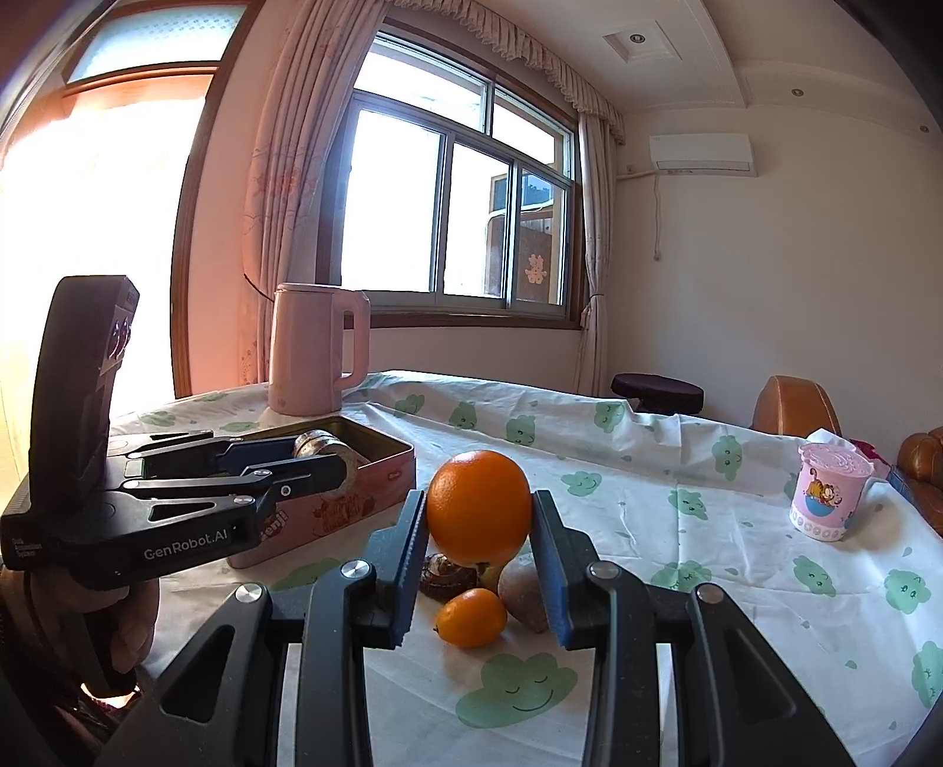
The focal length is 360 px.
How far does the camera sit from the dark wrinkled fruit seen at 443,579 (cm)?
20.9
Check whether the width of the orange seen at 479,494 is under 1 cm.
No.
Checking: how far is the dark wrinkled fruit seen at 443,579 from the orange seen at 479,494 (cm)?
13.3
